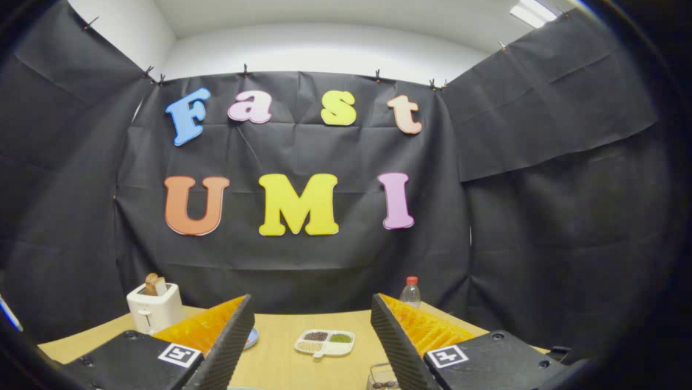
In three-dimensional space, how far apart are the spot at column 480, row 127 and the spot at column 179, row 214? Roughly is fine. 1.60 meters
Distance from camera: which is greater, the spot at column 179, row 214 or the spot at column 137, row 296? the spot at column 179, row 214
What's the distance to the spot at column 489, row 277 from the camera position? Roughly is fine. 0.93 meters
